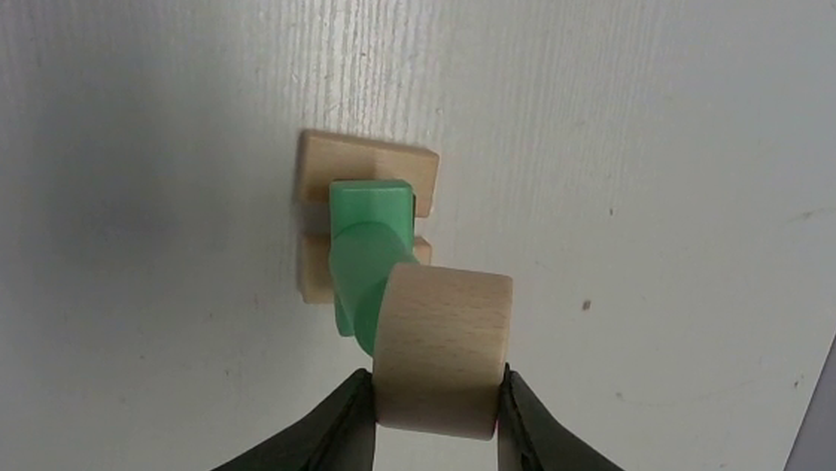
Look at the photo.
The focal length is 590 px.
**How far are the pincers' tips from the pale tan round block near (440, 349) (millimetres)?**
17

